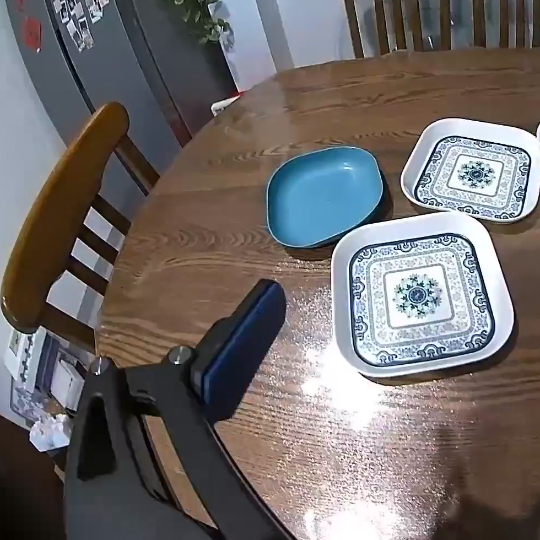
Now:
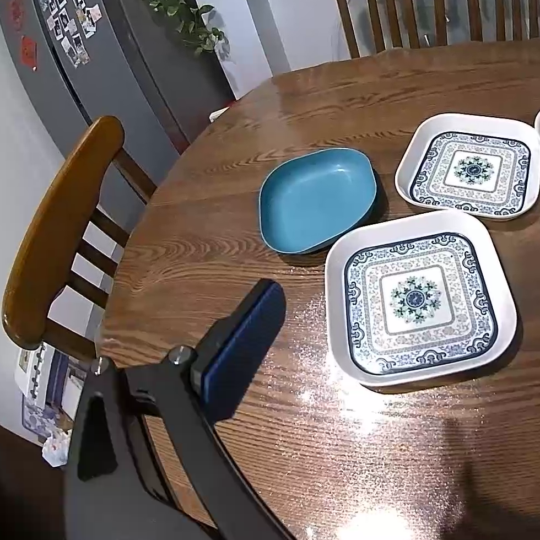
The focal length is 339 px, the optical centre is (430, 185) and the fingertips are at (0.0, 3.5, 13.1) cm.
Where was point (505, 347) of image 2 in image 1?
[501, 344]
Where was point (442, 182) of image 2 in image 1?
[445, 184]
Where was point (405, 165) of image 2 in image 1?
[410, 166]
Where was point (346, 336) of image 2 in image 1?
[350, 328]
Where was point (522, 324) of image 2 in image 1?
[518, 323]
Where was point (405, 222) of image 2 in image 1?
[409, 221]
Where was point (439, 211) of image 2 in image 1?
[442, 213]
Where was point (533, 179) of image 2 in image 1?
[532, 185]
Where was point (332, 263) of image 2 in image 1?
[338, 258]
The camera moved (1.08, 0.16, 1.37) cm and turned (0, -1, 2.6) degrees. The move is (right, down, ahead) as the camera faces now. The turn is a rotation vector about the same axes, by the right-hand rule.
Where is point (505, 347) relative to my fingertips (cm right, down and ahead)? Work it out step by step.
Same point in image 1: (501, 344)
Lens distortion: too large to triangulate
Depth by eye ≈ 22.3 cm
Right of the camera ≈ 5.5 cm
Down from the camera ≈ 11.8 cm
Offset = (right, down, depth) − fingertips = (5.5, 11.8, 22.3) − (0.0, 3.5, 13.1) = (5.5, 8.3, 9.2) cm
Between the fingers? no
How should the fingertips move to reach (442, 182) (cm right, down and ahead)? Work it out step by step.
Same point in image 1: (445, 184)
Lens distortion: small
Without the rotation = (445, 184) rotated by (0, 1, -2.6) degrees = (451, 183)
Disparity in x = 451 − 442 = 9 px, too small to triangulate
Depth by eye ≈ 36.3 cm
Right of the camera = (x − centre x) × depth / focal length = (442 − 430) × 36.3 / 339 = 1.3 cm
Down from the camera = (y − centre y) × depth / focal length = (182 − 185) × 36.3 / 339 = -0.3 cm
Offset = (right, down, depth) − fingertips = (1.3, -0.3, 36.3) − (0.0, 3.5, 13.1) = (1.3, -3.8, 23.2) cm
Between the fingers? no
